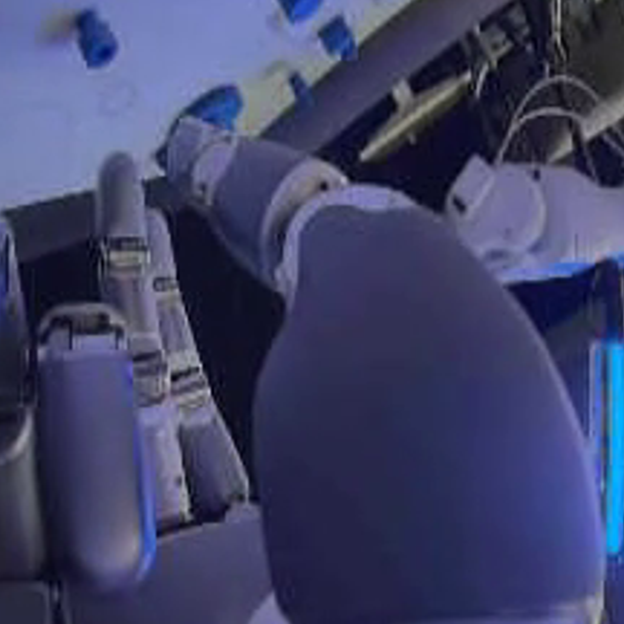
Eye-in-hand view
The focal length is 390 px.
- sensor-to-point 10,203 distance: 18.0 cm
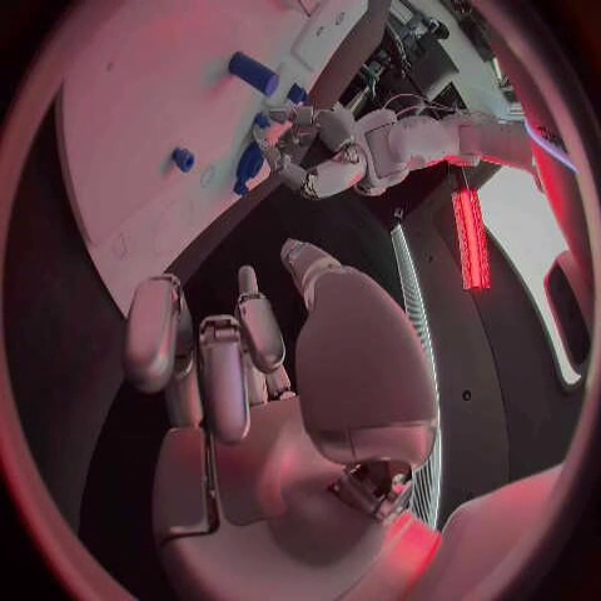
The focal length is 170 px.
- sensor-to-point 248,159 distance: 21.6 cm
